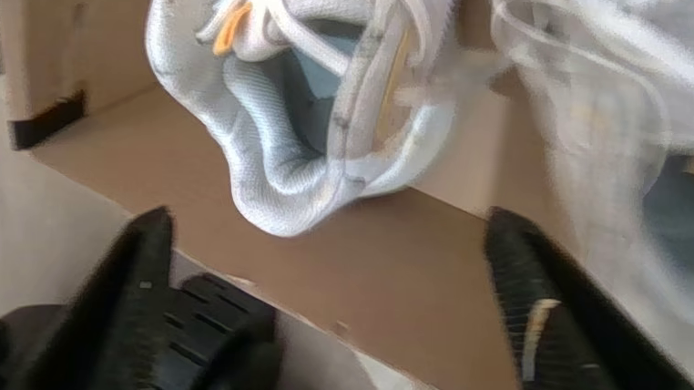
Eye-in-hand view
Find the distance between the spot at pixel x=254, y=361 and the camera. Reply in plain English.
It's about 38.1 centimetres away.
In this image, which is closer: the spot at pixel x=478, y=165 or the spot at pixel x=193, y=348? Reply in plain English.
The spot at pixel x=478, y=165, by the look of it.
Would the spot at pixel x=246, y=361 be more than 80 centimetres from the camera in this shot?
no
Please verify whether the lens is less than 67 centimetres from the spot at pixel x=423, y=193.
yes
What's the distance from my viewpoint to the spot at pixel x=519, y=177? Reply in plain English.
Maybe 29.3 centimetres.
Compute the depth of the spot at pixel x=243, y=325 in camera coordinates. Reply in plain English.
Roughly 36.8 centimetres.
